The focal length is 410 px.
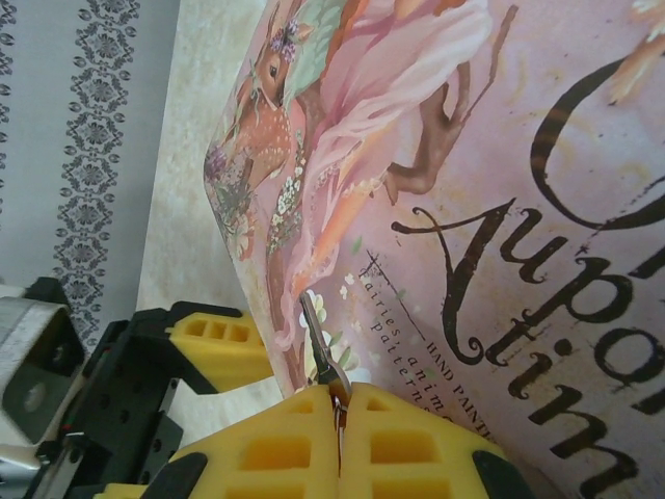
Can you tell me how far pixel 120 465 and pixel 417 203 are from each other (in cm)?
19.3

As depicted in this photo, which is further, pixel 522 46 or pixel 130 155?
pixel 130 155

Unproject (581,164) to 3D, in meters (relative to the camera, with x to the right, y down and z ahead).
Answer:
(0.040, -0.014, 0.066)

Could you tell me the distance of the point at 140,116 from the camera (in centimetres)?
60.7

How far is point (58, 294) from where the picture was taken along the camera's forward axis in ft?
0.537

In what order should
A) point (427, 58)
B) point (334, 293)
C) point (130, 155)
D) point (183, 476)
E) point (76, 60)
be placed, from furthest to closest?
point (130, 155), point (76, 60), point (334, 293), point (427, 58), point (183, 476)

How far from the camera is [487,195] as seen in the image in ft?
0.259

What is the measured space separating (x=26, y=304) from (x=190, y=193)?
1.039ft

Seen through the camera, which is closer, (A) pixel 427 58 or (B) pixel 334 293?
(A) pixel 427 58

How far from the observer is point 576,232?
2.60 inches

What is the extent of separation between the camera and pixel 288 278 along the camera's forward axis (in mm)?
133

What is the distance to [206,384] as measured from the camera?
240mm

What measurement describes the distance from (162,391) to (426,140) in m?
0.210

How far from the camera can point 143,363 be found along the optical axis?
21.9 centimetres

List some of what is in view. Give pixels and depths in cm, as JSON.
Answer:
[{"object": "key", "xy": [319, 346], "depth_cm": 10.4}]

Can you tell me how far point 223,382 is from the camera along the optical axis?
0.237 meters

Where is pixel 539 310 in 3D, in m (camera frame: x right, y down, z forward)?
(0.036, 0.010, 0.070)

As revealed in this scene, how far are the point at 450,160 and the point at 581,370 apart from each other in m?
0.046
